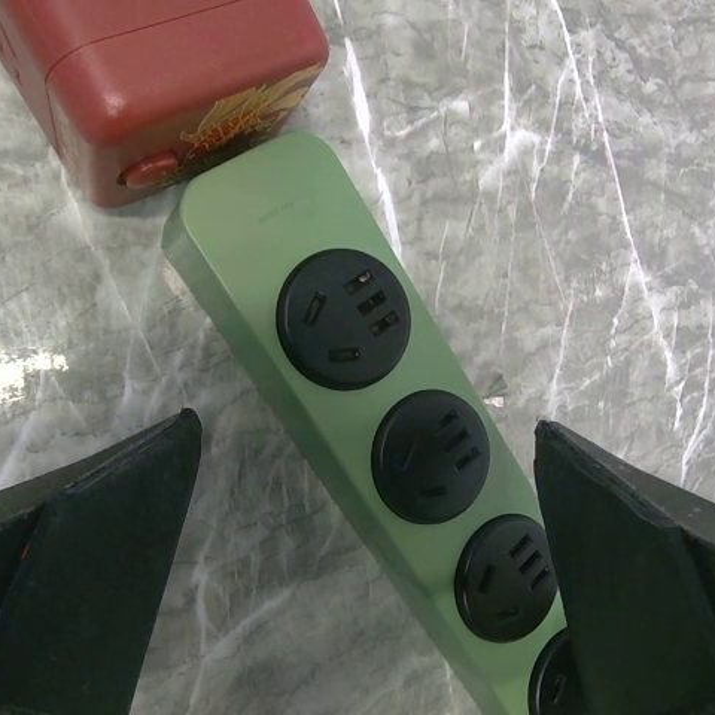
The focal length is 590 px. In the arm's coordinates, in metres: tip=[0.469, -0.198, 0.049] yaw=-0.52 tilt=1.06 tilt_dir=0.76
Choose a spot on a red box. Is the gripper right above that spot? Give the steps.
Red box: pixel (146, 93)
Spot straight below the gripper: (361, 430)
Error right in the picture ≈ -0.058 m
Error up in the picture ≈ 0.061 m
Picture right, in the arm's axes = (cos(yaw), sin(yaw)) = (cos(-0.52), sin(-0.52)) = (0.868, -0.497)
Picture up, in the arm's axes = (-sin(yaw), cos(yaw)) = (0.497, 0.868)
Move = error right × picture right + error up × picture up = -0.058 × (0.868, -0.497) + 0.061 × (0.497, 0.868) = (-0.020, 0.082) m
Target = tip + move = (0.469, -0.198) + (-0.020, 0.082) = (0.449, -0.116) m
Length of the move = √((-0.020)² + 0.082²) = 0.084 m
Lined up (within 0.02 m)? 0.084 ≥ 0.02, so no
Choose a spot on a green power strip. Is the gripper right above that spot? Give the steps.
Green power strip: pixel (282, 204)
Spot straight below the gripper: (361, 430)
Error right in the picture ≈ -0.024 m
Error up in the picture ≈ 0.056 m
Picture right, in the arm's axes = (cos(yaw), sin(yaw)) = (cos(-0.52), sin(-0.52)) = (0.868, -0.497)
Picture up, in the arm's axes = (-sin(yaw), cos(yaw)) = (0.497, 0.868)
Move = error right × picture right + error up × picture up = -0.024 × (0.868, -0.497) + 0.056 × (0.497, 0.868) = (0.007, 0.061) m
Target = tip + move = (0.469, -0.198) + (0.007, 0.061) = (0.476, -0.137) m
Length of the move = √(0.007² + 0.061²) = 0.061 m
Lined up (within 0.02 m)? 0.061 ≥ 0.02, so no
